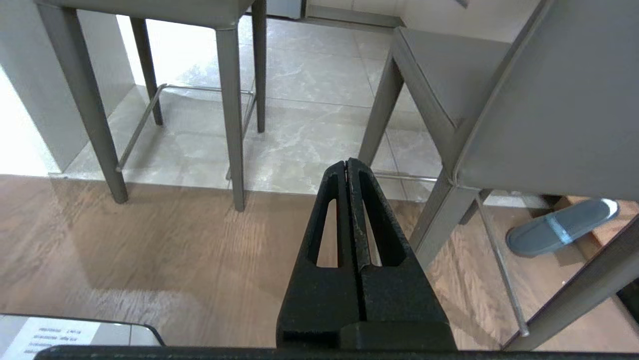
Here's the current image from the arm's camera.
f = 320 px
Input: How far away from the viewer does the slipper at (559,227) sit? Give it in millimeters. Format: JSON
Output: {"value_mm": 963}
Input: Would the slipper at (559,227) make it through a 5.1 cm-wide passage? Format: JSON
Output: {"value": false}
